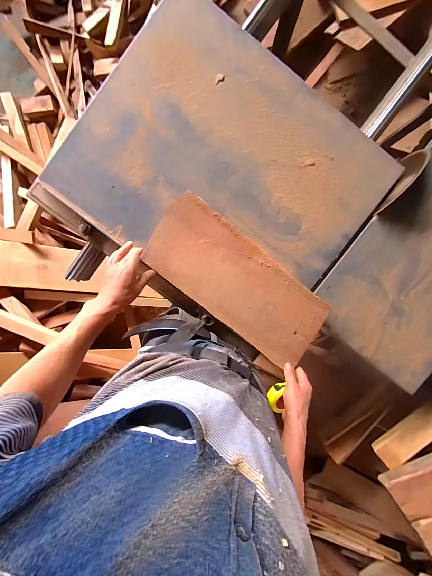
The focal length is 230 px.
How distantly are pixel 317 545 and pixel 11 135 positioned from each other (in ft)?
9.017

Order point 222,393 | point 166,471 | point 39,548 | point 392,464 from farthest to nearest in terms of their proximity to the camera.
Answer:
point 392,464
point 222,393
point 166,471
point 39,548

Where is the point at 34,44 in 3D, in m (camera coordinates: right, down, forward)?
(-0.895, -1.203, 1.145)

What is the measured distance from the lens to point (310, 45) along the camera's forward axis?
1.144 meters

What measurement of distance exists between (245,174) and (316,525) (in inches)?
64.69

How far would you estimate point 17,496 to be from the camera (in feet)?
0.446

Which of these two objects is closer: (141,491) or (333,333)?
(141,491)

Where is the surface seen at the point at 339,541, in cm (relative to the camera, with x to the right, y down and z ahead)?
(60.9, 125.1, 114.5)

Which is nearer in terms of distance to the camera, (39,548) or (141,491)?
(39,548)

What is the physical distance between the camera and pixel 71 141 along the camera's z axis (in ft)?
1.839

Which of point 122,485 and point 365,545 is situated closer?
point 122,485

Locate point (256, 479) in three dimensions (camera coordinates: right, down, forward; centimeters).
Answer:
(4.1, 19.2, 23.2)

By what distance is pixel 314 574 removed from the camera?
0.742ft

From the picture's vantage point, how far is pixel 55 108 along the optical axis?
120.5 centimetres

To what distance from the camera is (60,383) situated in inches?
14.48

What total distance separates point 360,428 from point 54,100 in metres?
2.046

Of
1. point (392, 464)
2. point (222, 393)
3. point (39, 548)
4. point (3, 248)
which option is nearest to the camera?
point (39, 548)

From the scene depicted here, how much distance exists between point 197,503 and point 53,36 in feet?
6.166

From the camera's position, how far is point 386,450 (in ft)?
2.400

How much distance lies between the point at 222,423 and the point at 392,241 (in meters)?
0.634

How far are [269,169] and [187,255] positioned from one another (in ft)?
0.984

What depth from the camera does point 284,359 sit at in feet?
1.892

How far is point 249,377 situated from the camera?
39.4 cm
